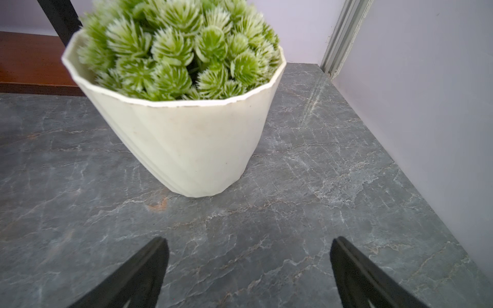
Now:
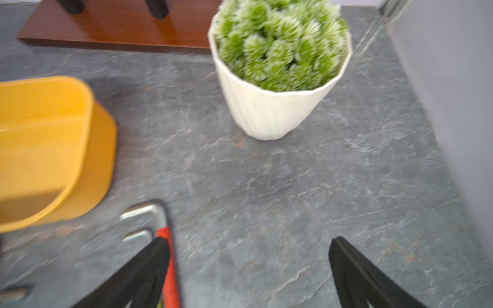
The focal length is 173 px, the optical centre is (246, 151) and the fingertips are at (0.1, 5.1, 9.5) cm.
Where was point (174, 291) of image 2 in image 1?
out of view
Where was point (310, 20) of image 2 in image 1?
[214, 7]
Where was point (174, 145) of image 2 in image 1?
[40, 218]
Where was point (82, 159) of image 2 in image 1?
out of view
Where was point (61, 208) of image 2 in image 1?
out of view
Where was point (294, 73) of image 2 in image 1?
[205, 85]
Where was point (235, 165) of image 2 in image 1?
[144, 244]
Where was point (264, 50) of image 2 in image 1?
[147, 47]
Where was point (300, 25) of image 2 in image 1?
[202, 15]
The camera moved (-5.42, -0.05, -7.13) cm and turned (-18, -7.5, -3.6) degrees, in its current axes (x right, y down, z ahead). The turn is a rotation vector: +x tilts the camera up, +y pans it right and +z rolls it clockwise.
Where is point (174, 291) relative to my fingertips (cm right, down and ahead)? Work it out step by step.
In image 1: out of view, so can't triangulate
Estimated depth ~ 18.9 cm
Right of the camera ~ -7.8 cm
Down from the camera ~ 14.3 cm
Offset = (right, down, depth) - fingertips = (-7.8, 14.3, 18.9) - (0.1, 5.1, 9.5) = (-7.9, 9.2, 9.4) cm
Between the fingers? no
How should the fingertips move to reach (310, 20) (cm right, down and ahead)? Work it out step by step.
In image 1: (214, 7)
Lens distortion: small
Corrected for the turn = (214, 7) rotated by (18, 7.5, 3.6) degrees = (243, -121)
Parallax in y = -121 - 20 = -141 px
Pixels from centre = -121 - 151 = -272 px
Depth = (focal length * move down - pixels from centre * move ahead) / parallax = (173 * (-0.05) - (-272) * (-7.13)) / (-141) = (-8.65 - 1939.36) / (-141) = -1948.01 / (-141) = 13.8 cm
Right of the camera ~ 5.1 cm
Down from the camera ~ -9.8 cm
Offset = (right, down, depth) - fingertips = (5.1, -9.8, 13.8) - (0.1, 5.1, 9.5) = (5.0, -14.9, 4.3) cm
Between the fingers? no
